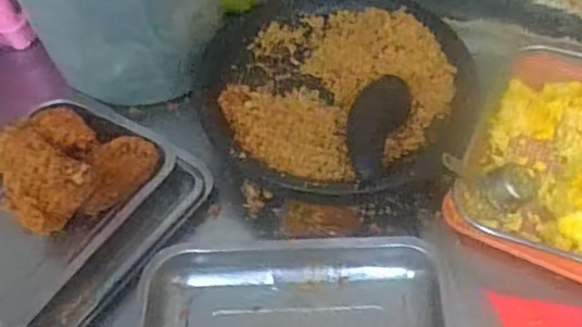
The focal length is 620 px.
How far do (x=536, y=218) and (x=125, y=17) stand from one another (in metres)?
0.511

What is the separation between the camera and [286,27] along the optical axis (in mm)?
844

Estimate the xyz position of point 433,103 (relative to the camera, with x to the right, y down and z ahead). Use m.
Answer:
(0.170, -0.071, 0.731)

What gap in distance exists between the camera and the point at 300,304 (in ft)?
2.074

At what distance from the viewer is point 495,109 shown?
0.742m

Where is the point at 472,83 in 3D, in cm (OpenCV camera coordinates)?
(22.6, -10.0, 76.1)

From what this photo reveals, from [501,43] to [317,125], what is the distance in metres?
0.266

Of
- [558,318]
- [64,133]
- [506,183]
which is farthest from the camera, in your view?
[64,133]

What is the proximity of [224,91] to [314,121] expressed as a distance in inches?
4.50

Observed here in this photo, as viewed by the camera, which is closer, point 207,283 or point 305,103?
point 207,283

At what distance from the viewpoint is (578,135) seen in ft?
2.350

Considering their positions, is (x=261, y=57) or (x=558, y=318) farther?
(x=261, y=57)

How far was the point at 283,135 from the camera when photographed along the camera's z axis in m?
0.727

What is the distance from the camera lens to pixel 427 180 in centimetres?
70.7

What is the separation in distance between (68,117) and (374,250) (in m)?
0.392

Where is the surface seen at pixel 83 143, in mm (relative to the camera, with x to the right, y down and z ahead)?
(-236, -21, 747)

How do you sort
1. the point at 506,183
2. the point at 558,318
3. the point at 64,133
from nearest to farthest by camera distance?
1. the point at 558,318
2. the point at 506,183
3. the point at 64,133

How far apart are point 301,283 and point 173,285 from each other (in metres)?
0.129

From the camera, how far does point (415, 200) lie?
27.88 inches

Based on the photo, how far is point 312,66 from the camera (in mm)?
808

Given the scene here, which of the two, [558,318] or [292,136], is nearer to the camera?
[558,318]

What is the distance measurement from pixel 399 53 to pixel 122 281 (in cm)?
40.9

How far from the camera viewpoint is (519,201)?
66.9 centimetres
